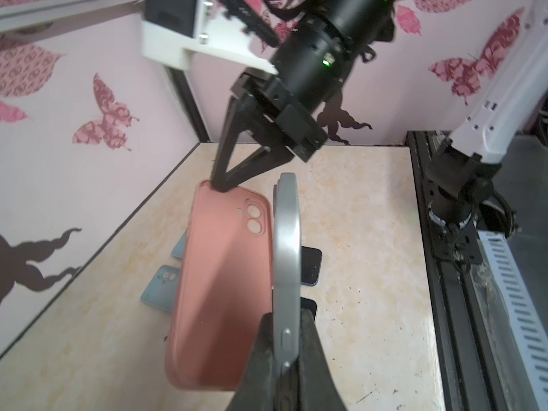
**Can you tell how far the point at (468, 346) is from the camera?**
Around 31.1 cm.

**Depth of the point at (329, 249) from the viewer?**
45.3 cm from the camera.

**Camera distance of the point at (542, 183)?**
I'd say 44.9 cm.

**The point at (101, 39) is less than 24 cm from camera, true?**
No

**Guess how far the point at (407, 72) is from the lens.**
It's about 56.5 cm away.

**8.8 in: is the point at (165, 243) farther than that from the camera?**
Yes

